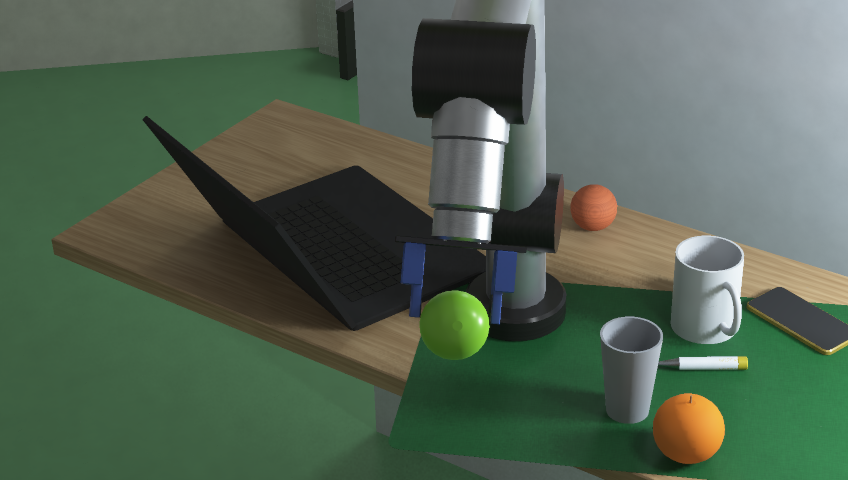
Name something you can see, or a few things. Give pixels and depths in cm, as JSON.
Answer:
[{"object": "marker", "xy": [706, 363], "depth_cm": 197.4}, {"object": "mug", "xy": [707, 289], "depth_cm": 198.6}]

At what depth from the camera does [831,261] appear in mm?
2443

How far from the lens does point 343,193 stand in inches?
92.57

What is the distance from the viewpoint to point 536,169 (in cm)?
192.9

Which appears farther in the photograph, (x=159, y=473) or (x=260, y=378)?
(x=260, y=378)

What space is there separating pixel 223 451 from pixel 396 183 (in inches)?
41.69

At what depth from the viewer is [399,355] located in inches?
79.82

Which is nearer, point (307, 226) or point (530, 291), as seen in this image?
point (530, 291)

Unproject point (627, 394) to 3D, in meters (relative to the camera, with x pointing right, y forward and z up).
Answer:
(0.241, 1.870, -0.183)

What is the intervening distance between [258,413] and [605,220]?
132.5cm

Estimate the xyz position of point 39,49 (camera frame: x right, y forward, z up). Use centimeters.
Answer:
(-115.2, 474.2, 57.1)

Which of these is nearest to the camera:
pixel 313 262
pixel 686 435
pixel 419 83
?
pixel 419 83

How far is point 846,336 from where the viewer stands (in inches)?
79.63

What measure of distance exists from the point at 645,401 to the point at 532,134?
1.134ft

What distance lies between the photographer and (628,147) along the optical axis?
2.567m

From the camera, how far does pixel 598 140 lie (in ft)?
8.517

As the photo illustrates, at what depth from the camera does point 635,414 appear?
6.203 feet

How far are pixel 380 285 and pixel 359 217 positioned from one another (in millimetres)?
182
